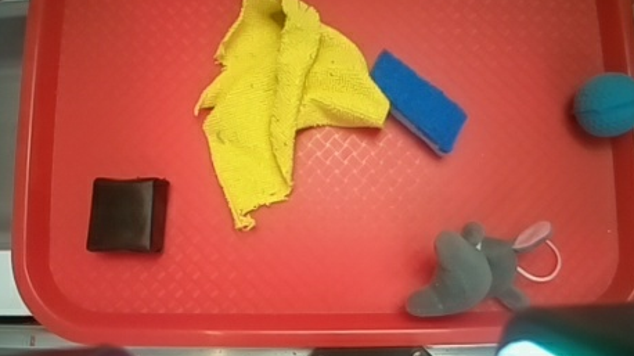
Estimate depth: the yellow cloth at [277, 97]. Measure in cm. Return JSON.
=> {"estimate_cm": 27.7}
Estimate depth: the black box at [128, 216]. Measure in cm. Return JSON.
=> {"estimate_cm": 26.7}
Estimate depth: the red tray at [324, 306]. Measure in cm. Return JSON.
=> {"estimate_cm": 28.6}
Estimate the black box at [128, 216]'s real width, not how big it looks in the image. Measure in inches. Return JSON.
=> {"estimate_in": 1.7}
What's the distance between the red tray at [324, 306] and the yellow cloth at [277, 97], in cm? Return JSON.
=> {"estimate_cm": 13.2}
